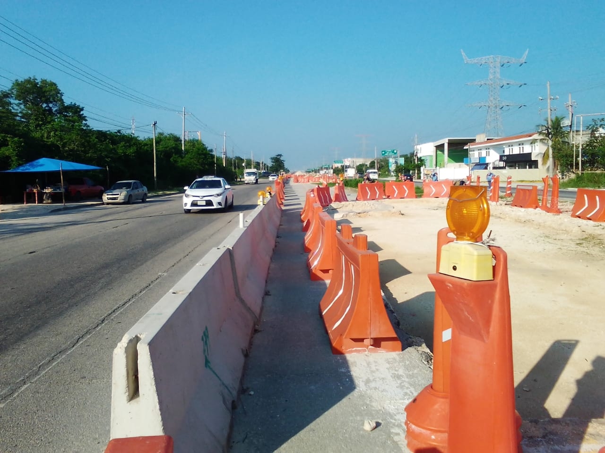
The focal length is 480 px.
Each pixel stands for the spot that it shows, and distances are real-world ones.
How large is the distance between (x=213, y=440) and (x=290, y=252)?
811 centimetres

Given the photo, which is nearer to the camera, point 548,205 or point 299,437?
point 299,437

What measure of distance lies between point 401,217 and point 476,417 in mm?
16521

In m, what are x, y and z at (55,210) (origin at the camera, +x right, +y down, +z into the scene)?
(-12.89, -0.85, 25.09)

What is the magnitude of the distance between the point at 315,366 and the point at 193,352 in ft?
5.44

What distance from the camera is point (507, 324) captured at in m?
2.38

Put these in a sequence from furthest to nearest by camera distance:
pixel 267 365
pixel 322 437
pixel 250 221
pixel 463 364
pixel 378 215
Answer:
pixel 378 215 → pixel 250 221 → pixel 267 365 → pixel 322 437 → pixel 463 364

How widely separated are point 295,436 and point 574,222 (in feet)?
43.8

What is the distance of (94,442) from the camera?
11.3 feet

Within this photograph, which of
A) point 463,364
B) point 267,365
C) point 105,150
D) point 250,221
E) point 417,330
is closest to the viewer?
point 463,364

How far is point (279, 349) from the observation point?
505 centimetres

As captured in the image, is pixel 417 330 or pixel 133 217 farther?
pixel 133 217

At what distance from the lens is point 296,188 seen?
184 ft

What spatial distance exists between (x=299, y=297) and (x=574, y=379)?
3680 mm

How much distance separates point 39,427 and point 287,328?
2763 millimetres

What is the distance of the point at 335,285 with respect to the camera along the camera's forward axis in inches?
236

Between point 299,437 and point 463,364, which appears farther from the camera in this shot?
point 299,437

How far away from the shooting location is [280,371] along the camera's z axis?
4.50 metres

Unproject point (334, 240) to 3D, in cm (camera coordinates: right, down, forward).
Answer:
(52, 23, 783)

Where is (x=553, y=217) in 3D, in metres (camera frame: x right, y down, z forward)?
(7.99, -0.28, 15.34)

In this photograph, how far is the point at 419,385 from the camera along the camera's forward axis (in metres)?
4.13

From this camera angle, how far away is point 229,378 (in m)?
3.83

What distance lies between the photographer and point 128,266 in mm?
9602
